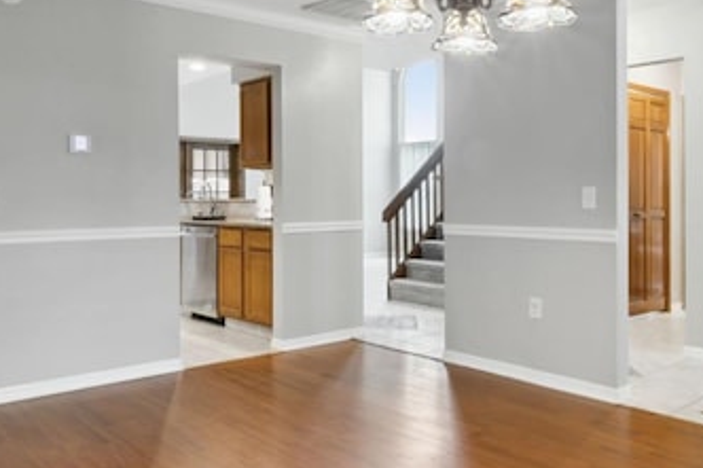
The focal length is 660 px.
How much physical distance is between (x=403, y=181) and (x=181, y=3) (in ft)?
28.2

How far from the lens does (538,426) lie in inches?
133

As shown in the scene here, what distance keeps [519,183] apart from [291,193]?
170cm

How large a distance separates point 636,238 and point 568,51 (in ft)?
9.27

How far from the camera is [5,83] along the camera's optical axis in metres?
3.56

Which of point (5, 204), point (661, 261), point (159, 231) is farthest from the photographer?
point (661, 261)

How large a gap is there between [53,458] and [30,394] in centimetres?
96

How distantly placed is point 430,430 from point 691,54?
11.1 feet

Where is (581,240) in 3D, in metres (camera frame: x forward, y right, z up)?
(3.94, 1.34, -0.03)

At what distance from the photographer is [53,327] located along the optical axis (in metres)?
3.81

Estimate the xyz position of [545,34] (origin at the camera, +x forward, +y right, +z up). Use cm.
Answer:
(405, 118, 122)

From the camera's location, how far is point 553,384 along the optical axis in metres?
4.07

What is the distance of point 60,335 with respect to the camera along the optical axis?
12.6 feet

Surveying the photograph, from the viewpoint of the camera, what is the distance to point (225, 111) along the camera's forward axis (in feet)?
34.5

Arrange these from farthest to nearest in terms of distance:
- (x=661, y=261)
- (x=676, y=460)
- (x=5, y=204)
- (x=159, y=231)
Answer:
(x=661, y=261)
(x=159, y=231)
(x=5, y=204)
(x=676, y=460)

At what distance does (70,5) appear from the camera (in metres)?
3.79

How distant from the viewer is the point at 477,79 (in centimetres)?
446

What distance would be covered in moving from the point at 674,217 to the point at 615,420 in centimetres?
372

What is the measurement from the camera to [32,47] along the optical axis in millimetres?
3650

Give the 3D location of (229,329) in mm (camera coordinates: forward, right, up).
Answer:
(5806, -1082, -835)

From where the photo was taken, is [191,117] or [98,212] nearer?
[98,212]

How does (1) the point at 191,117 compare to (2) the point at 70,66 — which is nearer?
(2) the point at 70,66
